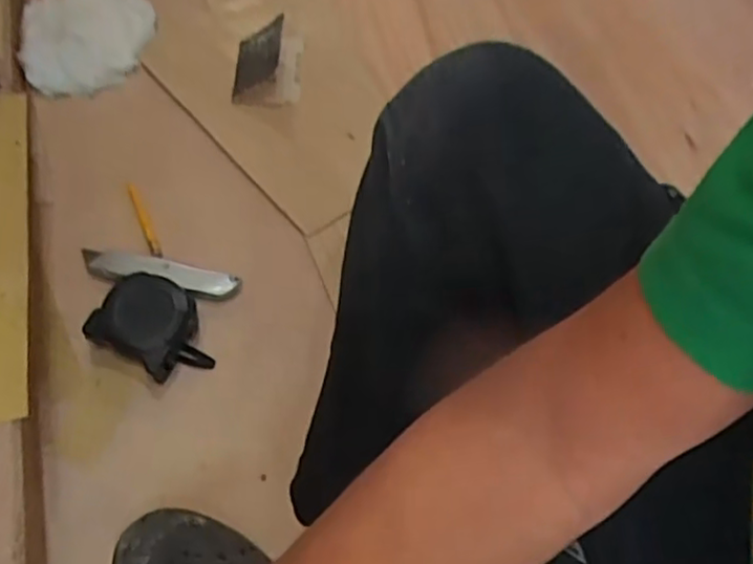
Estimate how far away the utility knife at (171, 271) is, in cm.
70.6
